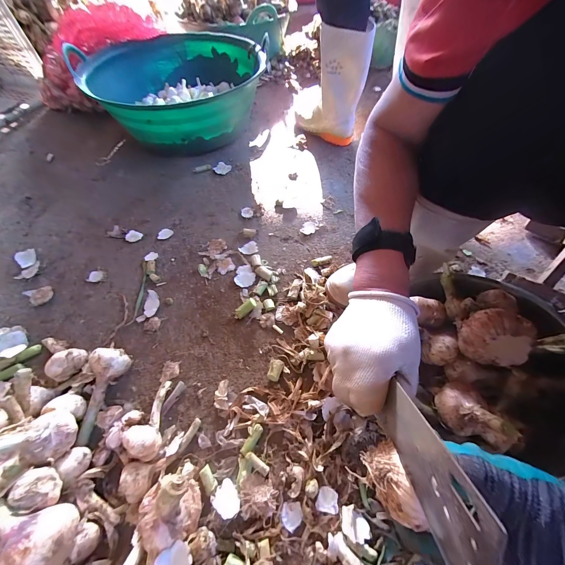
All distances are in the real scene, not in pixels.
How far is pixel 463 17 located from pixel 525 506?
301mm

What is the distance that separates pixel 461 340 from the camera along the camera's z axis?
0.306m

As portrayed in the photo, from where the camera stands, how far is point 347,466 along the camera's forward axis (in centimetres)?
36.7

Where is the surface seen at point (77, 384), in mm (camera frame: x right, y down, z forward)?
(-329, 164, 407)

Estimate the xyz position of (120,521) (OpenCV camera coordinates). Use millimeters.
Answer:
(-216, 318, 337)

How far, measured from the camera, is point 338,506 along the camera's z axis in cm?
34.3

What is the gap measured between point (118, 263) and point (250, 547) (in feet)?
1.843

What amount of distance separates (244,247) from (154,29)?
36.66 inches

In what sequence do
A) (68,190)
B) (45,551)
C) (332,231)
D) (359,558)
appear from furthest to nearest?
1. (68,190)
2. (332,231)
3. (359,558)
4. (45,551)

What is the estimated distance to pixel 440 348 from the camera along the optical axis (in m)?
0.319

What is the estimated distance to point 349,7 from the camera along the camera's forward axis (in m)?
0.664

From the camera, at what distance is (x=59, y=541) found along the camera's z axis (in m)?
0.266

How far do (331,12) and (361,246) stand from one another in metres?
0.736

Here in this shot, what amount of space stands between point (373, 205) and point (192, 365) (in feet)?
1.275

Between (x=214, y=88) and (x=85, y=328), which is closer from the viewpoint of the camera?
(x=85, y=328)

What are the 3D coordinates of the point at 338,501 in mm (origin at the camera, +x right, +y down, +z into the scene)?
(77, 301, 347)

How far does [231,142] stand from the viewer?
80.9 centimetres

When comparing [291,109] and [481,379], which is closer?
[481,379]

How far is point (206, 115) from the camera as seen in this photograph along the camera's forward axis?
0.672 metres

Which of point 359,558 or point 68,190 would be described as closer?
point 359,558

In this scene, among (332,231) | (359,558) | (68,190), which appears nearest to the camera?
(359,558)

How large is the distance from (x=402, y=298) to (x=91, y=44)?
1.331 meters

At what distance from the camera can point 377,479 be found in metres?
0.172
